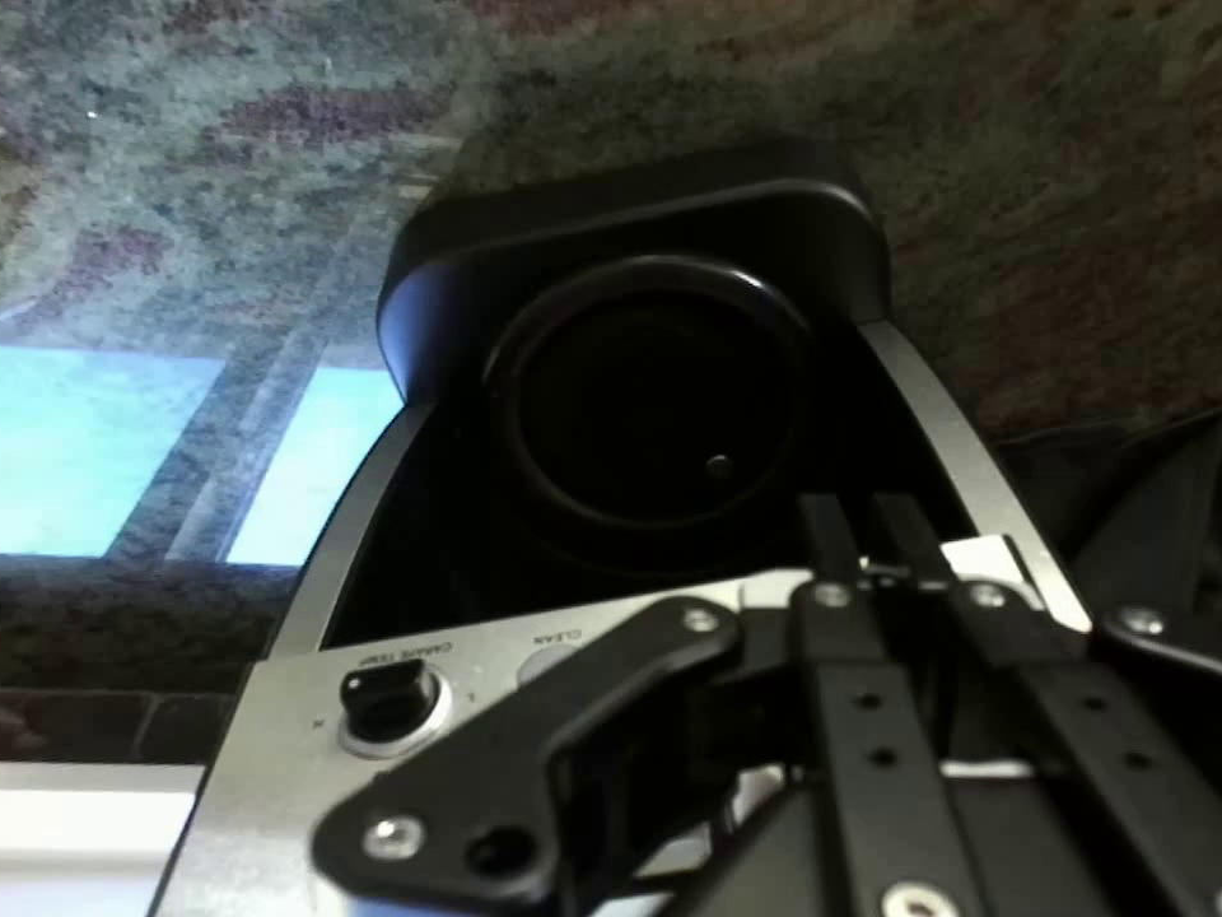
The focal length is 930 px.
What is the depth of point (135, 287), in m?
0.380
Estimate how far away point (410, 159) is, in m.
0.355
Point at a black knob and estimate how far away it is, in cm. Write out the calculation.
Location: (387, 692)
Edges: (343, 711), (440, 693)
Size in pixels = √((440 − 343)² + (711 − 693)²) = 99 px
Physical size ≈ 1.9 cm
Depth = focal length × physical size ÷ size in pixels = 930 × 1.9 ÷ 99 = 17.8 cm
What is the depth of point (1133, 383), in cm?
43.4
